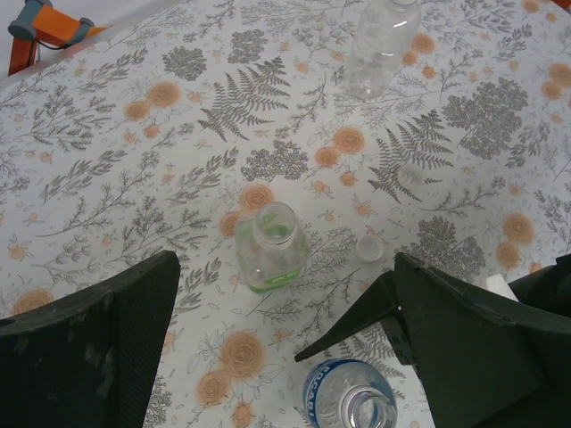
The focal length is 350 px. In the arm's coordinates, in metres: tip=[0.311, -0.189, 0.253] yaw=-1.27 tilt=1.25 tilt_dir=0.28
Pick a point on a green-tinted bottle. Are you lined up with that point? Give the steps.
Green-tinted bottle: pixel (272, 245)
Going straight down, the gripper lands at: (272, 316)
Offset right in the picture: about -0.004 m
Offset up in the picture: about 0.036 m
Picture right, in the arm's axes = (cos(yaw), sin(yaw)) = (cos(-1.27), sin(-1.27)) = (0.296, -0.955)
Picture up, in the arm's axes = (-sin(yaw), cos(yaw)) = (0.955, 0.296)
Move = offset right * picture right + offset up * picture up = -0.004 * (0.296, -0.955) + 0.036 * (0.955, 0.296) = (0.033, 0.014) m
Target = tip + move = (0.311, -0.189) + (0.033, 0.014) = (0.344, -0.175) m
Length of the move = sqrt(0.033^2 + 0.014^2) = 0.036 m
Lined up (within 0.02 m)? 0.036 >= 0.02, so no
